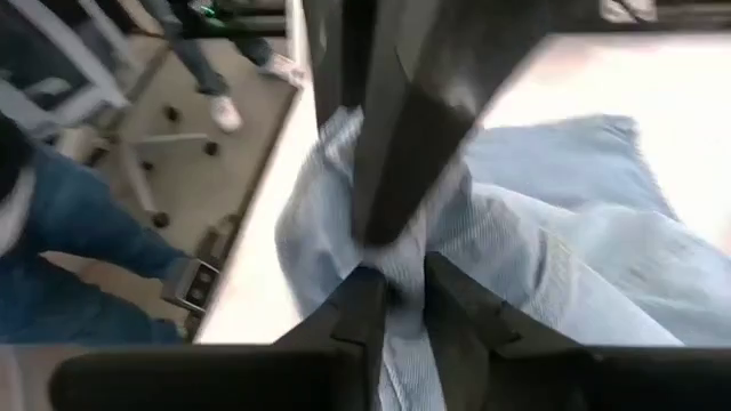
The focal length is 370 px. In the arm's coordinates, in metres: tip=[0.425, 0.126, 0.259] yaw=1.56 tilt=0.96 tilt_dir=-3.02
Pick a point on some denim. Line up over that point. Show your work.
Denim: pixel (399, 265)
Where the gripper would land: (404, 270)
Offset right in the picture ≈ 0.000 m
Offset up in the picture ≈ -0.006 m
Picture right, in the arm's axes = (cos(yaw), sin(yaw)) = (cos(1.56), sin(1.56)) = (0.011, 1.000)
Picture up, in the arm's axes = (-sin(yaw), cos(yaw)) = (-1.000, 0.011)
Move = offset right · picture right + offset up · picture up = 0.000 · (0.011, 1.000) + (-0.006) · (-1.000, 0.011) = (0.006, 0.000) m
Target = tip + move = (0.425, 0.126) + (0.006, 0.000) = (0.431, 0.126) m
Length of the move = √(0.006² + 0.000²) = 0.006 m
Already lined up (within 0.02 m)? 0.006 < 0.02, so yes
